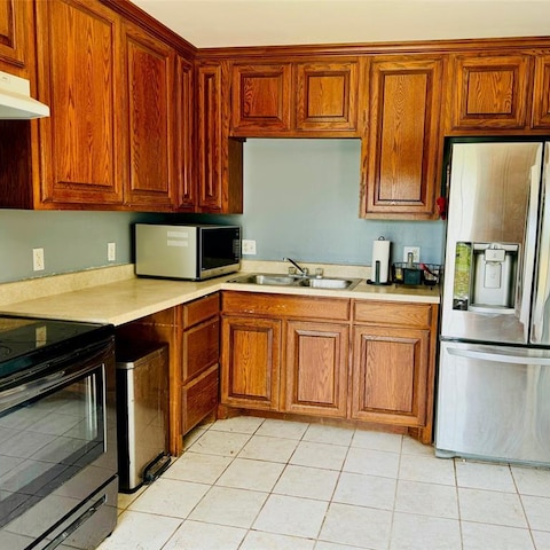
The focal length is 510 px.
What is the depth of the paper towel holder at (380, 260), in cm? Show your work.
Endpoints: (383, 237), (378, 284)
Physical size ≈ 29.2 cm
Size in the image = √((383 − 378)² + (284 − 237)²) = 47 px
Depth = focal length × physical size ÷ size in the image = 510 × 29.2 ÷ 47 = 316.9 cm
